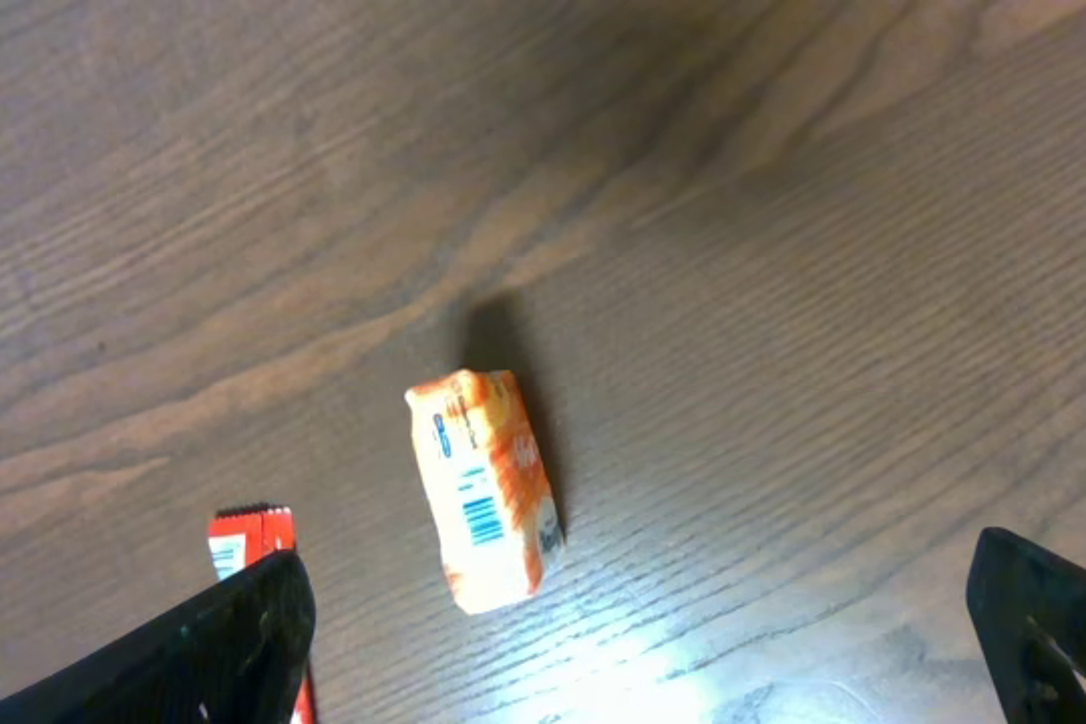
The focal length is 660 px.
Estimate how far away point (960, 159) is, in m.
0.246
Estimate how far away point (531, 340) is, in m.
0.259
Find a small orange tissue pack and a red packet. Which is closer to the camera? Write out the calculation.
Small orange tissue pack: at (485, 483), depth ≈ 20.5 cm
Red packet: at (250, 531), depth ≈ 26.6 cm
Comparison: 20.5 < 26.6
Closer to the camera: small orange tissue pack
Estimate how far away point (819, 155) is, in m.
0.251
